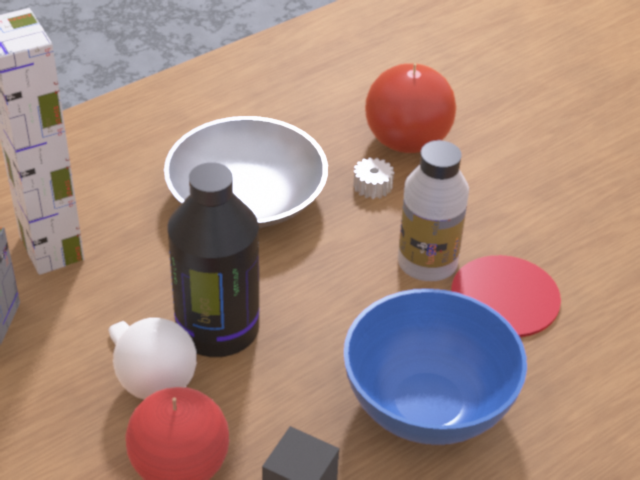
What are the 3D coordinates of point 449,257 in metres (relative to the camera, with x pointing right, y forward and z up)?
(0.102, 0.949, -0.014)

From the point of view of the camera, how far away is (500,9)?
4.087ft

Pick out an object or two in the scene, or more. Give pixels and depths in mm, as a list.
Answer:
- coaster (512, 291): 951 mm
- box (36, 144): 870 mm

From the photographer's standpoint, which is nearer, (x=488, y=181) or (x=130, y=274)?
(x=130, y=274)

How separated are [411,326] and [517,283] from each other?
114 mm

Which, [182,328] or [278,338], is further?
[278,338]

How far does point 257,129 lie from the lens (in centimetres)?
105.6

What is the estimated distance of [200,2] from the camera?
2.422 metres

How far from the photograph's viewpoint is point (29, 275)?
95.3 cm

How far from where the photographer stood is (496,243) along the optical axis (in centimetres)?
99.5

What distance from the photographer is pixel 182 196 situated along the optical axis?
39.33 inches

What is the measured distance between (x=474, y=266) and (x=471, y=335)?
9.8cm

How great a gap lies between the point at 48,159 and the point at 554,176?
43.9 cm

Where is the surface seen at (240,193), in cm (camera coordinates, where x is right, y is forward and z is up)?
(-6.7, 102.4, 3.9)

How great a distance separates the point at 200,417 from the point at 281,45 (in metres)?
0.509

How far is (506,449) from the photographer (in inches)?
33.29

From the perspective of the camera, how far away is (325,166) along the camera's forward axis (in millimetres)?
1011

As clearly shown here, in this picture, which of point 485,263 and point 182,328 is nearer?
point 182,328
